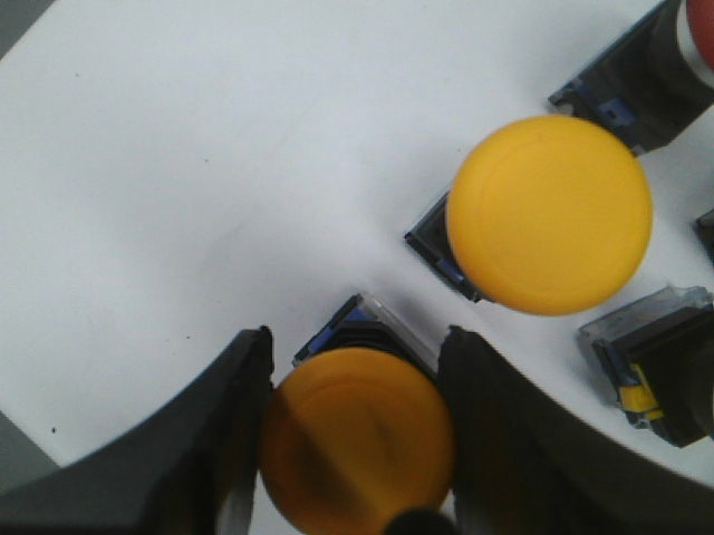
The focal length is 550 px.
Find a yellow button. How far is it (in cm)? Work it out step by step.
Pixel: (549, 206)
Edges: (446, 215), (650, 215)
Span in pixels = 650 - 446 = 204 px
Actual span ~ 3.8 cm
Distance = focal length * actual span / span in pixels = 550 * 3.8 / 204 = 10.2 cm
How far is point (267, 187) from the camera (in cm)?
17.9
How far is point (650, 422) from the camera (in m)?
0.153
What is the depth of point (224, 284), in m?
0.178
